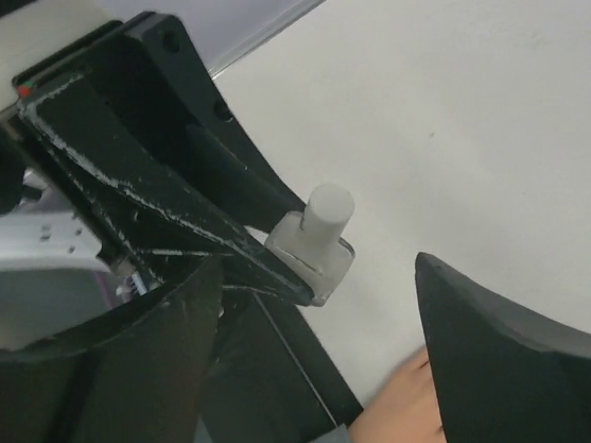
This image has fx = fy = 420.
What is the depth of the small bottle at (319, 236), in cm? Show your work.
Real size ≈ 3.1 cm
Opposite edges: (297, 211), (348, 267)
Apparent size = sqrt((348 - 297)^2 + (267 - 211)^2) = 76 px
Depth = focal length * real size / apparent size = 420 * 3.1 / 76 = 17.1 cm
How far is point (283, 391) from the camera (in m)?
0.475
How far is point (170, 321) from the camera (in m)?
0.098
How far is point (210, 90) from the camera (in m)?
0.171
